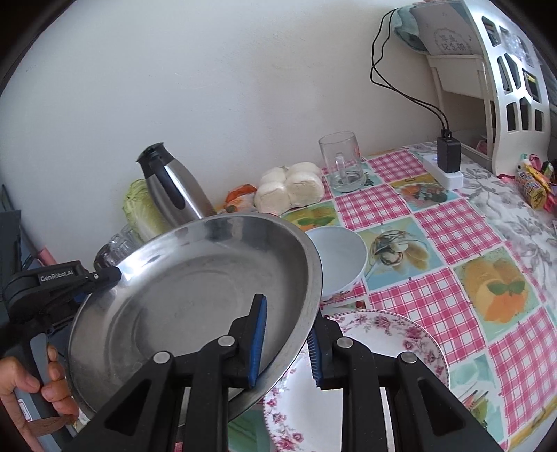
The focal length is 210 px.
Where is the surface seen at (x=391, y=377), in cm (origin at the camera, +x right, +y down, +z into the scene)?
(4.0, 4.9, 6.0)

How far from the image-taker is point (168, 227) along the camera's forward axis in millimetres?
568

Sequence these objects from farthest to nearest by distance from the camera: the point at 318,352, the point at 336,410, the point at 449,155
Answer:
the point at 449,155, the point at 336,410, the point at 318,352

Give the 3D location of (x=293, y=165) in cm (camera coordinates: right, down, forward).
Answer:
(2.6, -18.0, 46.2)

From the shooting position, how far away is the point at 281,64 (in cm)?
41.9

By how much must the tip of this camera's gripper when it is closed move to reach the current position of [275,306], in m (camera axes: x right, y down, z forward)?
(-0.006, 0.004, 0.010)

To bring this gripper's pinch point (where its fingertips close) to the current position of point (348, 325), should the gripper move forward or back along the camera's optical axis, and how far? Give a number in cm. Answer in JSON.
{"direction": "forward", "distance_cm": 8.9}

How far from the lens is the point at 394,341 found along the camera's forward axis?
0.19 m

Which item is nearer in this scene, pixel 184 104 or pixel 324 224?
pixel 324 224

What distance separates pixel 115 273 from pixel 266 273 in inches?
6.61

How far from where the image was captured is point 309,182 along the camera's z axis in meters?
0.41

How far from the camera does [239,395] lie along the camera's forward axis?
0.07 metres

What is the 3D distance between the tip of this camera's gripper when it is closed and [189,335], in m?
0.08

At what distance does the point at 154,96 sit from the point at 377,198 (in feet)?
2.21

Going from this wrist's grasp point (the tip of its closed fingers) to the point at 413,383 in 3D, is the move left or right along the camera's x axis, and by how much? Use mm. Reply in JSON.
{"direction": "right", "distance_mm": 41}

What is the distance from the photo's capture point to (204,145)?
1.840 ft

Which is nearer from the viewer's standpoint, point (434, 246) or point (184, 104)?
point (434, 246)

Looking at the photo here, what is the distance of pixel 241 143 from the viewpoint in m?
0.56

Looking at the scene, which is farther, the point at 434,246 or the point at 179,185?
the point at 179,185

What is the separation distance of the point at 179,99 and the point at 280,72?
11.61 inches

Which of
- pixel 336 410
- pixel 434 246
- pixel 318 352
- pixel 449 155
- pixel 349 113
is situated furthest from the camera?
pixel 349 113

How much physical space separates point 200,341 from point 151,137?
2.196 feet

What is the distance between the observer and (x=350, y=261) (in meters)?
0.27

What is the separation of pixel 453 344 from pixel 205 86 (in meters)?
0.74

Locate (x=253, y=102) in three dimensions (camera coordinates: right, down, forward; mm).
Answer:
(-81, -392, 490)

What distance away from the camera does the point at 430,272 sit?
0.766 feet

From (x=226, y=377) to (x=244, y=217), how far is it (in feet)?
0.49
